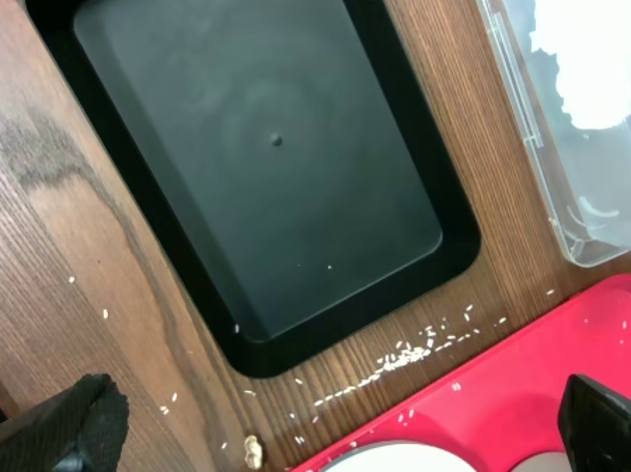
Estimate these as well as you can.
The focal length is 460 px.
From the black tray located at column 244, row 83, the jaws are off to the right as seen in the photo.
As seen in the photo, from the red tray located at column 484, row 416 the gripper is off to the left.
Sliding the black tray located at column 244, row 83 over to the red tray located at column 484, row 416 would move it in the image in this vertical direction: down.
